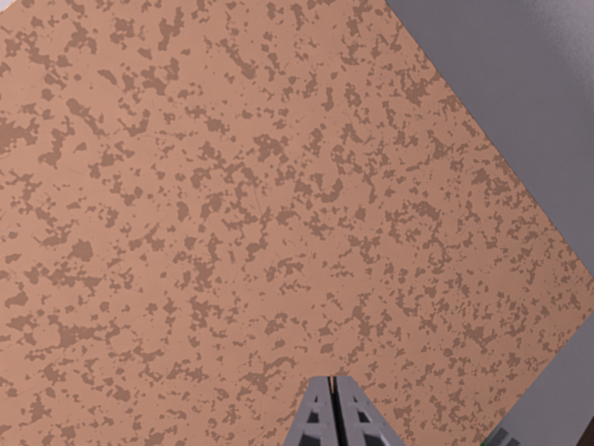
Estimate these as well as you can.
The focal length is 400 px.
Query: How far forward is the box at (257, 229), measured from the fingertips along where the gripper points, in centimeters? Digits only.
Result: 4.7
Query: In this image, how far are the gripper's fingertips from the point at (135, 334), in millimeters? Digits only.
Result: 72
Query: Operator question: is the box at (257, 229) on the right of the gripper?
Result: no
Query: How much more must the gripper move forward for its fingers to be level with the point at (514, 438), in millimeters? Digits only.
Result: 130
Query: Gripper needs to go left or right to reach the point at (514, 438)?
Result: right
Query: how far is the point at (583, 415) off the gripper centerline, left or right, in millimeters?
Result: 198 to the right
